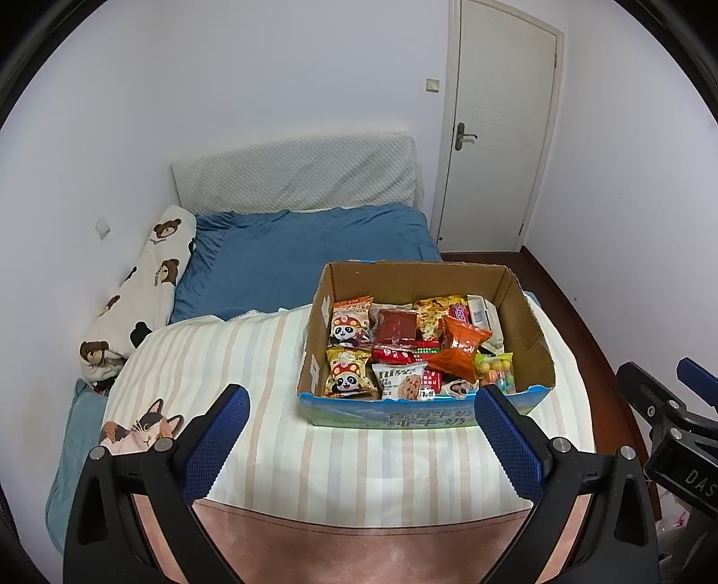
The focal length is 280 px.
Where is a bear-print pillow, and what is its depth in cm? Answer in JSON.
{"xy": [139, 296], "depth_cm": 89.1}
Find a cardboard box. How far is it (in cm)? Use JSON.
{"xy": [525, 309], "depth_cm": 39.8}
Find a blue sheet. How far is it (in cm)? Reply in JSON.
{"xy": [305, 251], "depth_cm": 138.3}
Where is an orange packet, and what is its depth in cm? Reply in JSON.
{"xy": [459, 352], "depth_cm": 37.3}
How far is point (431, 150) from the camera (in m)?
1.531
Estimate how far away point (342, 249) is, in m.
1.407
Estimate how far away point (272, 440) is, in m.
0.361
